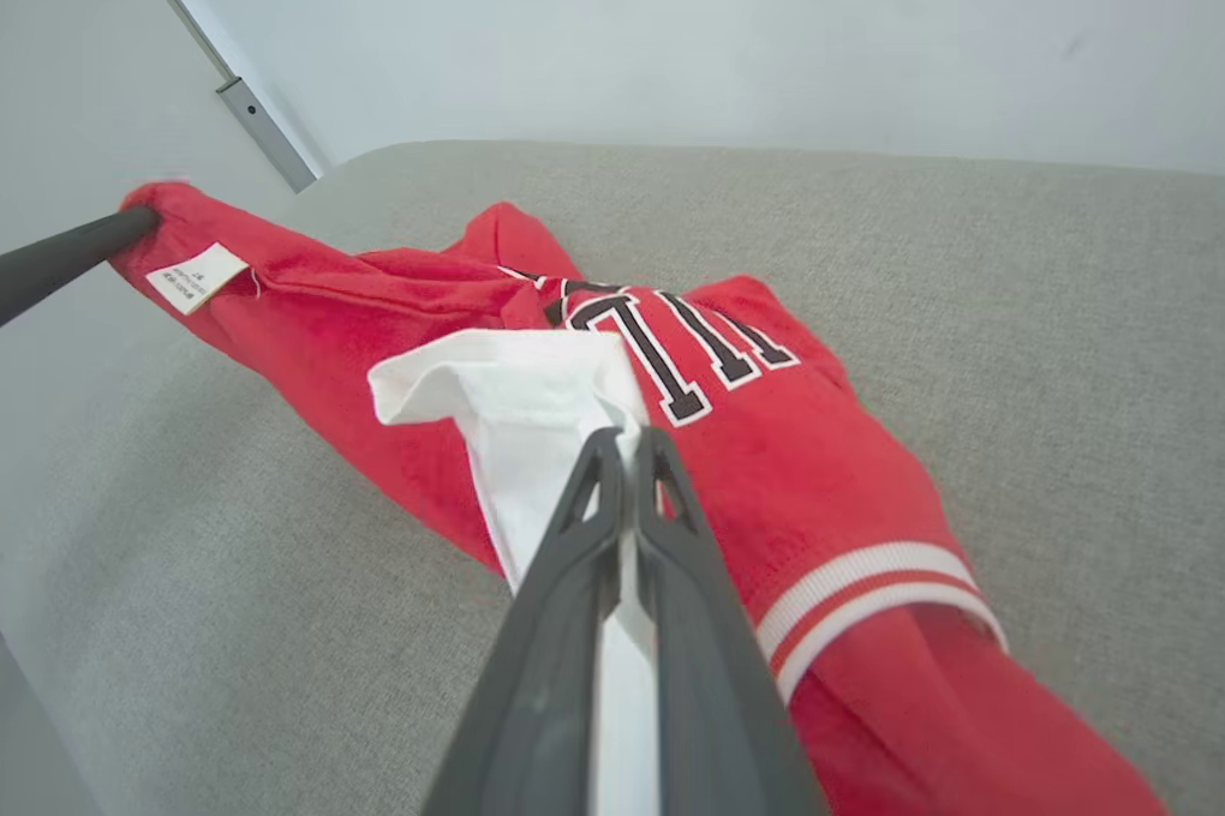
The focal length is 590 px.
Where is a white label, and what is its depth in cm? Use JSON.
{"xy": [189, 283], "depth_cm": 23.1}
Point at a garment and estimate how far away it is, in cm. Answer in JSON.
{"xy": [802, 478], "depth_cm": 12.7}
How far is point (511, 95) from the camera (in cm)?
65.1
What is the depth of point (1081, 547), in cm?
16.5
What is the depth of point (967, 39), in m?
0.392
